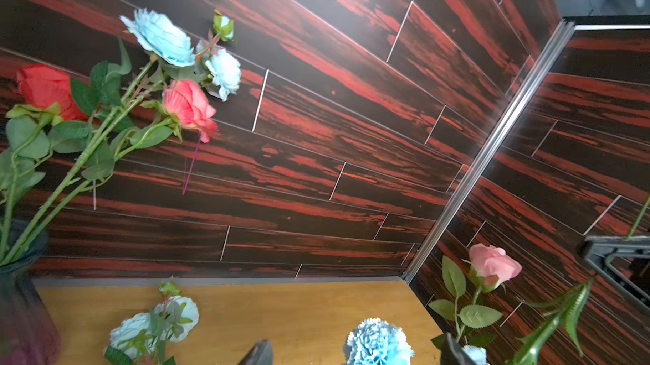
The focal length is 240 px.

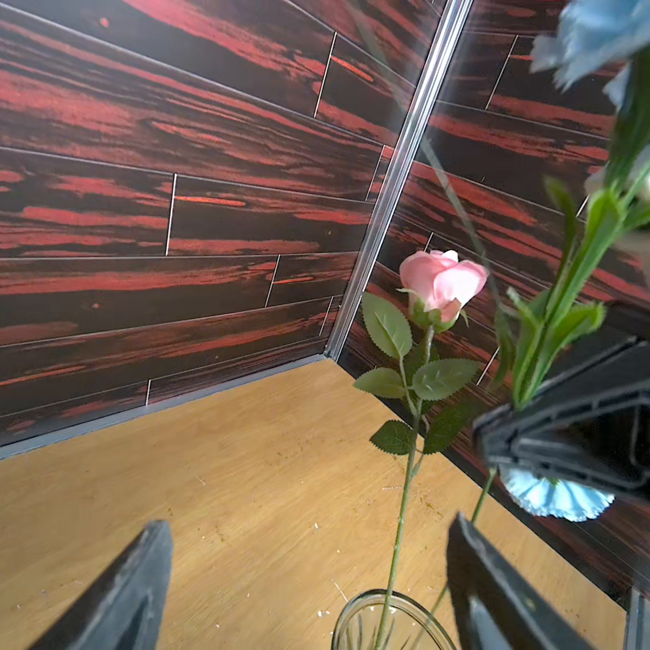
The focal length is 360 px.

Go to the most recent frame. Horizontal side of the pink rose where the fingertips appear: left
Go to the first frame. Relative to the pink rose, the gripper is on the right.
